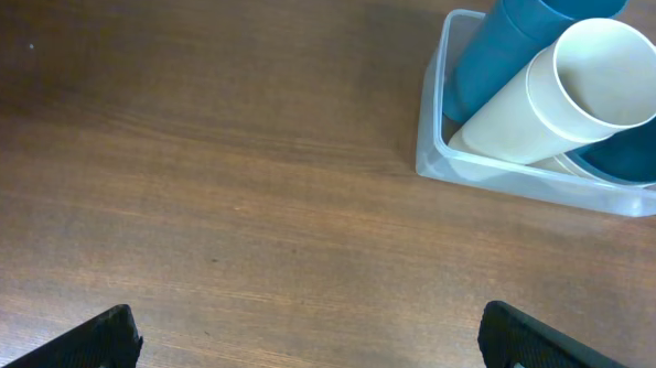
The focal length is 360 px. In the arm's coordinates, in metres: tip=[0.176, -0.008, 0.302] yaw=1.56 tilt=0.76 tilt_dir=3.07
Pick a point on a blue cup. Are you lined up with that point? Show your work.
Blue cup: pixel (526, 22)
Where the gripper would land if lowered straight down: (292, 311)
Error right in the image ≈ 0.188 m
Error up in the image ≈ 0.236 m
Image right, in the arm's axes = (cos(yaw), sin(yaw)) = (cos(1.56), sin(1.56)) = (0.011, 1.000)
Image up, in the arm's axes = (-sin(yaw), cos(yaw)) = (-1.000, 0.011)
Move = error right × image right + error up × image up = 0.188 × (0.011, 1.000) + 0.236 × (-1.000, 0.011) = (-0.234, 0.191) m
New position = tip + move = (0.176, -0.008) + (-0.234, 0.191) = (-0.058, 0.183) m
Distance to move = √((-0.234)² + 0.191²) = 0.302 m
Lined up (within 0.02 m)? 0.302 ≥ 0.02, so no
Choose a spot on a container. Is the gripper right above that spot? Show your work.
Container: pixel (445, 163)
Where the gripper would land if lowered straight down: (292, 311)
Error right in the image ≈ 0.158 m
Error up in the image ≈ 0.153 m
Image right, in the arm's axes = (cos(yaw), sin(yaw)) = (cos(1.56), sin(1.56)) = (0.011, 1.000)
Image up, in the arm's axes = (-sin(yaw), cos(yaw)) = (-1.000, 0.011)
Move = error right × image right + error up × image up = 0.158 × (0.011, 1.000) + 0.153 × (-1.000, 0.011) = (-0.151, 0.160) m
New position = tip + move = (0.176, -0.008) + (-0.151, 0.160) = (0.025, 0.152) m
Distance to move = √((-0.151)² + 0.160²) = 0.220 m
Lined up (within 0.02 m)? 0.220 ≥ 0.02, so no
